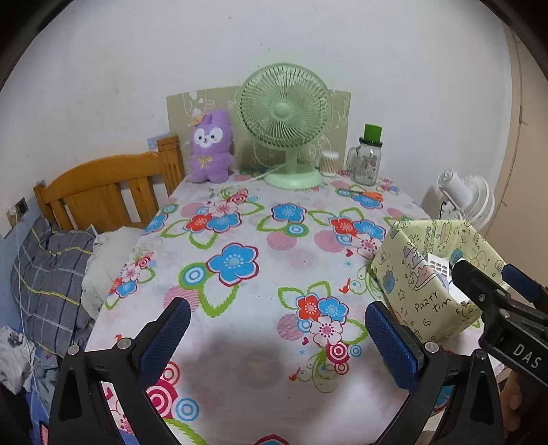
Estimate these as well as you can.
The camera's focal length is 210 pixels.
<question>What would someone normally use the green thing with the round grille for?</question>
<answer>It is a fan, used to blow air and keep people cool.</answer>
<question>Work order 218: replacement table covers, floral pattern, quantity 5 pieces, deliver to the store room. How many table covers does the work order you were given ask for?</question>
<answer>5 pieces</answer>
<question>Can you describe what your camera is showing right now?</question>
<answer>A table with a floral cloth holds a green fan, a purple plush toy, a clear jar with a green lid and a pale yellow printed box, with a wooden chair to the left and black gripper fingers in the foreground.</answer>
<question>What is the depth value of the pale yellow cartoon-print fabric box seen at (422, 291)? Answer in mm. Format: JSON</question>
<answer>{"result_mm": 186}</answer>
